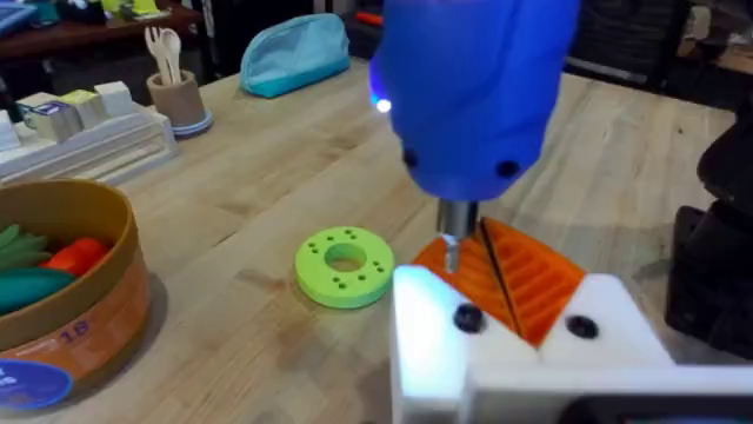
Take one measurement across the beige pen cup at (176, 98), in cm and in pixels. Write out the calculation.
True size ≈ 5.5 cm
Edge pixels: (155, 105), (198, 92)
Size in pixels = sqrt((198 - 155)^2 + (105 - 92)^2) = 45 px
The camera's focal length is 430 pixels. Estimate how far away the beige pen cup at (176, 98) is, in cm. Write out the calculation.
Distance from the camera = focal length * true size / size in pixels = 430 * 5.5 / 45 = 52.6 cm
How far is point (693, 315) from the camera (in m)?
0.363
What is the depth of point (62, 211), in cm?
32.5
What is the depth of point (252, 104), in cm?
66.3
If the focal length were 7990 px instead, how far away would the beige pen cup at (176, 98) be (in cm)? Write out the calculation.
Distance from the camera = focal length * true size / size in pixels = 7990 * 5.5 / 45 = 976.6 cm
